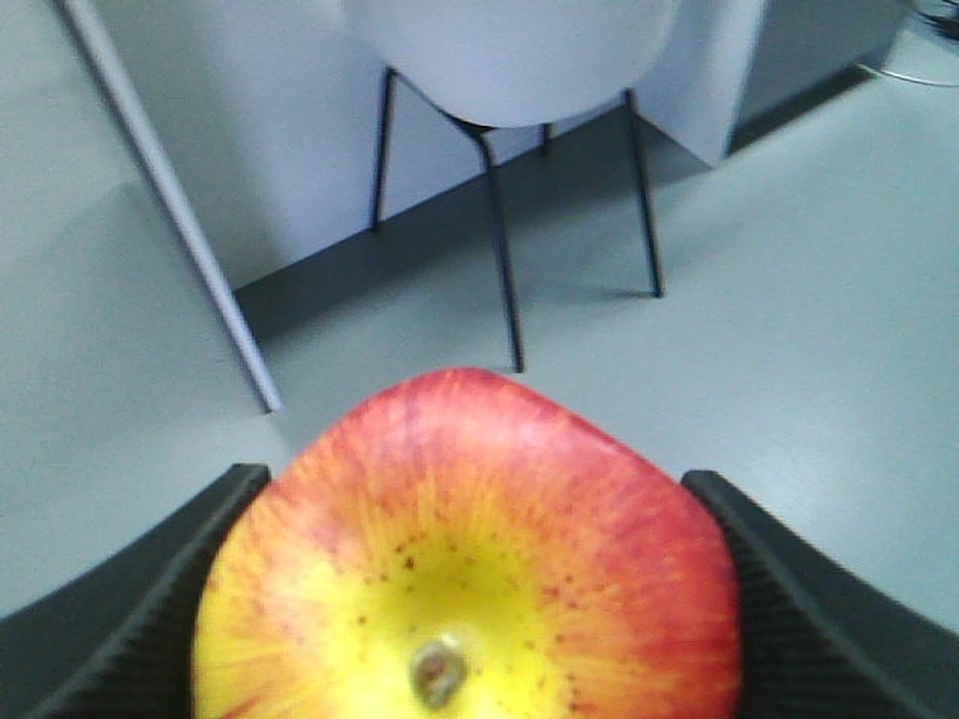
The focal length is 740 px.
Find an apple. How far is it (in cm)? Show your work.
Location: (466, 556)
Edge pixels: (225, 543), (724, 543)
Apparent size = 724 - 225 = 499 px
True size ≈ 6.4 cm
Depth = focal length * true size / apparent size = 740 * 6.4 / 499 = 9.5 cm
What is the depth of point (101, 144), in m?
1.86
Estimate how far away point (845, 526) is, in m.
1.23
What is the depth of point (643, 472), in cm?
9.9
